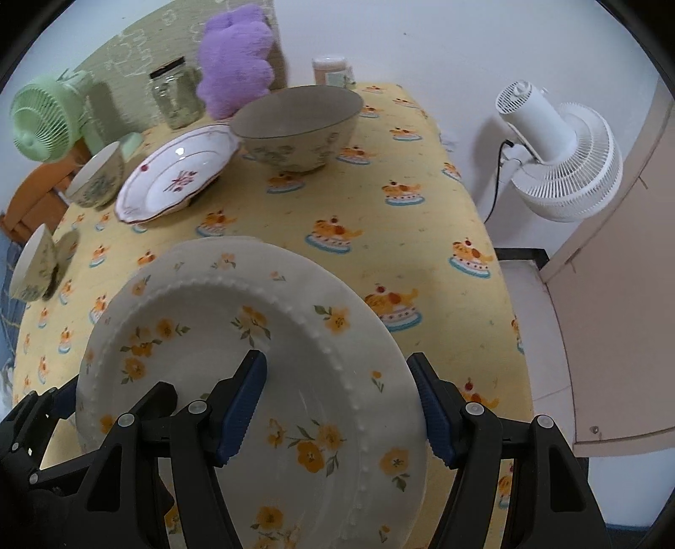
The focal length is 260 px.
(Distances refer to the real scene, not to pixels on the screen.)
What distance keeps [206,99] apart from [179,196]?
0.746 feet

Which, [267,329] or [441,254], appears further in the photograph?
[441,254]

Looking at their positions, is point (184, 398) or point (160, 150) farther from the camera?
point (160, 150)

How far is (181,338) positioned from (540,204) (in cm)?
55.4

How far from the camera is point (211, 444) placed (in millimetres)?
61

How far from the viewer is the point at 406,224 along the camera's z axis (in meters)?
0.210

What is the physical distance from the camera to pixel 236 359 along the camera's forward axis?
129 mm

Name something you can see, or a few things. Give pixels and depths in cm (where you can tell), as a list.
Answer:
- beaded ring [236, 337]
- white fan [561, 156]
- red-patterned plate [178, 172]: 27.0 cm

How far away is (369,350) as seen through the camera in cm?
9.6

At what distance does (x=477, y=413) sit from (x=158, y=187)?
0.377 meters

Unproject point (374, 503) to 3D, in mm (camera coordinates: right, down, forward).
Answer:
(15, 80, 72)

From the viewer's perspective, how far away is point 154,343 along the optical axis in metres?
0.126

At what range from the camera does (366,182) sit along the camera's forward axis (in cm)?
23.7

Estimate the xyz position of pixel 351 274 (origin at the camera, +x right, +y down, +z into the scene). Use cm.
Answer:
(1.2, -1.1, 19.0)

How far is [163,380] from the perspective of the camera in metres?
0.126

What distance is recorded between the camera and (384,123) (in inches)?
11.52

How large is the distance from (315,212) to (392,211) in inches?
2.66

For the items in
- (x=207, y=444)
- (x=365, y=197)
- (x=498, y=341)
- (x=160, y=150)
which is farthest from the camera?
(x=160, y=150)
